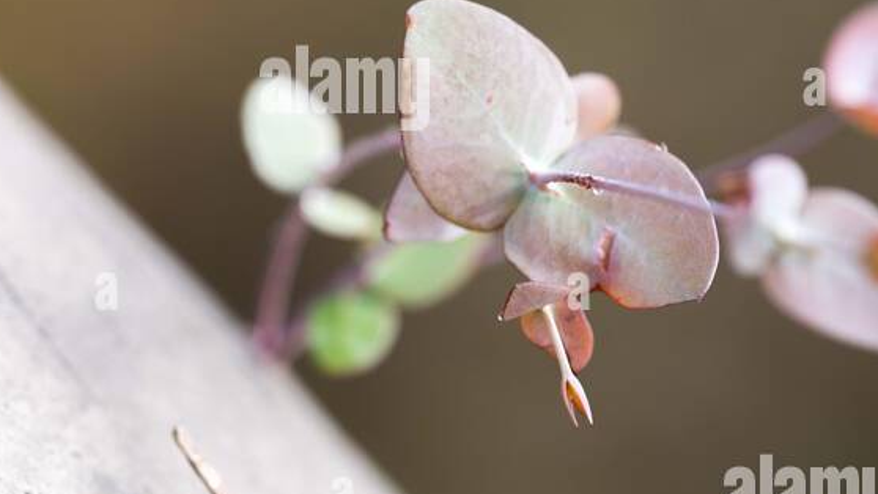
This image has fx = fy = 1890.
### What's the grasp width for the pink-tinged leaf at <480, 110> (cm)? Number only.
2.3

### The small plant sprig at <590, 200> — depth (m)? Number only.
0.257

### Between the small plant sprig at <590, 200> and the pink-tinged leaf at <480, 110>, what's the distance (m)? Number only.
0.020

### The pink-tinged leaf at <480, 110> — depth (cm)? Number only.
25.3

